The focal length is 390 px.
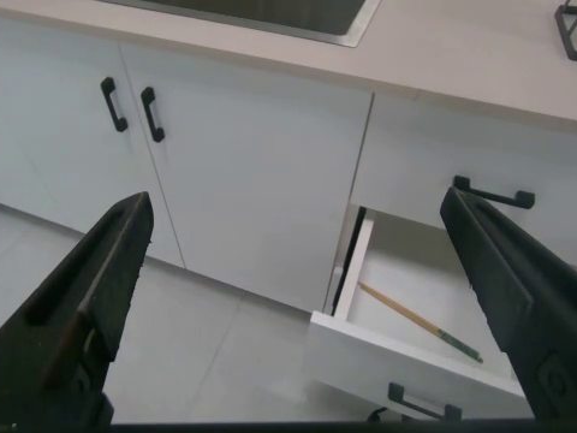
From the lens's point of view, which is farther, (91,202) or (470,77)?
(91,202)

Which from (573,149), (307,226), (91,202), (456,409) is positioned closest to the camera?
(573,149)

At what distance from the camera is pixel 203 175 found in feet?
2.329

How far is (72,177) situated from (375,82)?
735 mm

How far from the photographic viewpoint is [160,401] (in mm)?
911

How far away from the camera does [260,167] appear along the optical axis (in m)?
0.647

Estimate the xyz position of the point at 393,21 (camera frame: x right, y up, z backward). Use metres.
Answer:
(0.152, 0.286, -0.584)

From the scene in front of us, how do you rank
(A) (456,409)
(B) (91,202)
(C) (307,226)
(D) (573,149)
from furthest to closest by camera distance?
1. (B) (91,202)
2. (C) (307,226)
3. (A) (456,409)
4. (D) (573,149)

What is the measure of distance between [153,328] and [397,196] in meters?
0.743

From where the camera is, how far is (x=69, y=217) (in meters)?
1.037

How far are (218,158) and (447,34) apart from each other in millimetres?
395

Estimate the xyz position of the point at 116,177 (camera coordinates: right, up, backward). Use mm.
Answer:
(-369, 83, -817)

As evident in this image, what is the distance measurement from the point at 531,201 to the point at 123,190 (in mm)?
755

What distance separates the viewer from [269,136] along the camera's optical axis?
23.32 inches

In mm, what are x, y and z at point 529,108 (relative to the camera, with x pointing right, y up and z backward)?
(265, 119, -445)

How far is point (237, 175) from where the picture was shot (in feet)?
2.226

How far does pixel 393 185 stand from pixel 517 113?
0.182 metres

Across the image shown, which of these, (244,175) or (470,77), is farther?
(244,175)

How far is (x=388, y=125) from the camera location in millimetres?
508

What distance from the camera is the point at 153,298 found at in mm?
1060

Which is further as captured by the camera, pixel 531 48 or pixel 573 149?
pixel 531 48

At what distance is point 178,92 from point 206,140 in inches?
3.50

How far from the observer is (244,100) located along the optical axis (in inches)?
22.00
